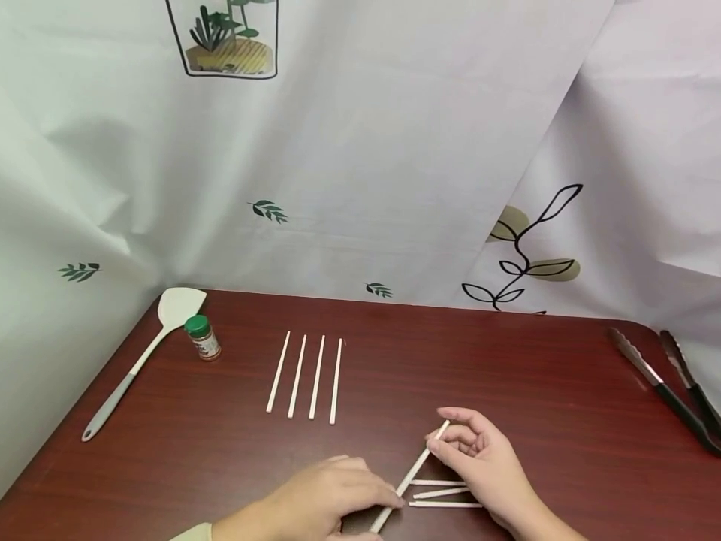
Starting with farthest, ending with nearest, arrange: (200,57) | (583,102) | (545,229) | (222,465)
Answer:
(545,229), (222,465), (583,102), (200,57)

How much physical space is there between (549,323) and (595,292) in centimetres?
11.1

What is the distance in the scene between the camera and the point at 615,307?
67.0 centimetres

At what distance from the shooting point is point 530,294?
2.269 feet

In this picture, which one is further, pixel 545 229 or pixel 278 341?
pixel 278 341

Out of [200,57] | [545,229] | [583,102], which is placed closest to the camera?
[200,57]

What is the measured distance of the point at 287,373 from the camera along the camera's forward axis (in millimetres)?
583

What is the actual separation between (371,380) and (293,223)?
0.319 m

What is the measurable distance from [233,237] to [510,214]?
1.498 ft

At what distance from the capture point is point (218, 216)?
56.6cm

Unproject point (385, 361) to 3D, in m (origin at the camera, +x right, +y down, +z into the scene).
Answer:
(0.043, 0.180, 0.620)

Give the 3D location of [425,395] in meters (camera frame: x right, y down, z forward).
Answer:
(0.104, 0.222, 0.563)

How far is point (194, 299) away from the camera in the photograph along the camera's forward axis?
671mm

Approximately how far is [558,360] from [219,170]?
0.674 metres

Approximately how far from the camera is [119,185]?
1.621 feet

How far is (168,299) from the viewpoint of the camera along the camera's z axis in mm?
667

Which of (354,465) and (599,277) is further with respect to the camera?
(599,277)

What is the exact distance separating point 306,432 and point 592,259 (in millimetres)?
551

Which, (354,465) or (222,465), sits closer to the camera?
(354,465)

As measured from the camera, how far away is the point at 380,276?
26.30 inches

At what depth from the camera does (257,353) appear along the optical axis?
61.1cm

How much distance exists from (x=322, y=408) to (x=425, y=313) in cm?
32.2

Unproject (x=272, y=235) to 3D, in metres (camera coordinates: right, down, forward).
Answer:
(-0.155, -0.068, 0.593)
